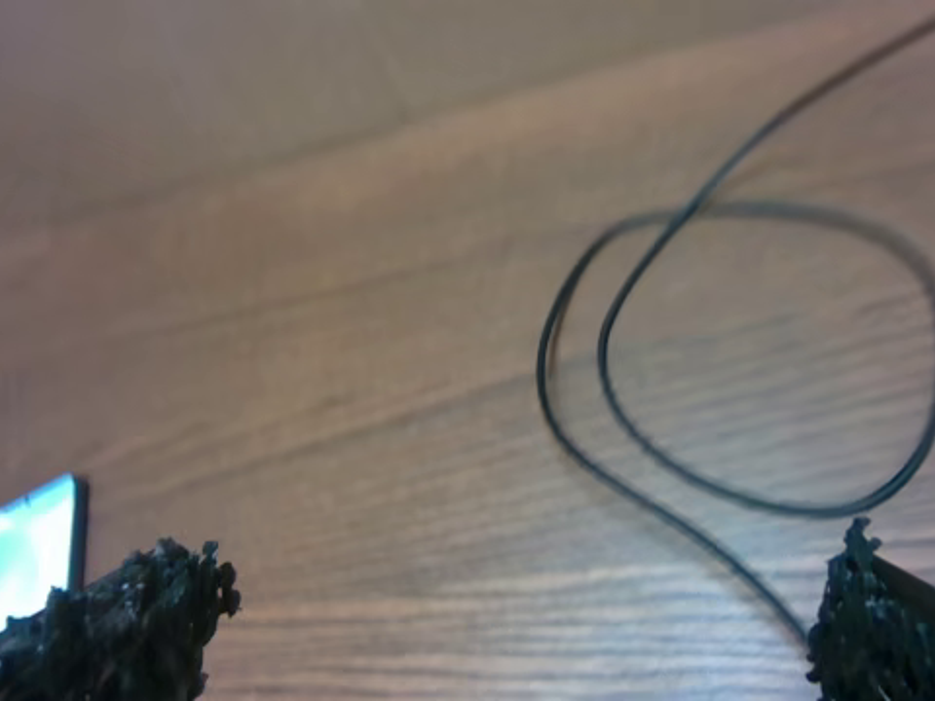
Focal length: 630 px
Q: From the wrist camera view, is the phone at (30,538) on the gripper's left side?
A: Yes
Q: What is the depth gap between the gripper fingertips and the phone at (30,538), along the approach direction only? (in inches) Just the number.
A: 9.2
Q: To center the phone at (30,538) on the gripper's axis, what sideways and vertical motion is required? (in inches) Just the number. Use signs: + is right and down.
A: [-12.3, 7.9]
